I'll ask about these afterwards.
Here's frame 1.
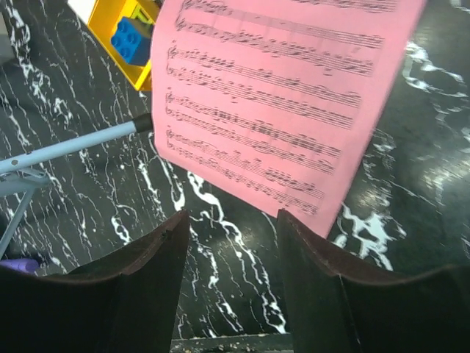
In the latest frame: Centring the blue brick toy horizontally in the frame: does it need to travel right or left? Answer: Right.
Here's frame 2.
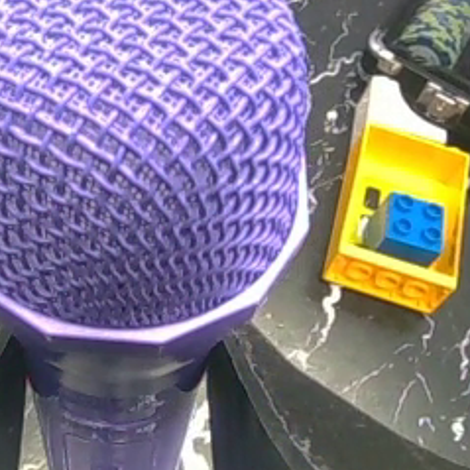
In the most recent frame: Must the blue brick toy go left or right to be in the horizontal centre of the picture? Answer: Left.
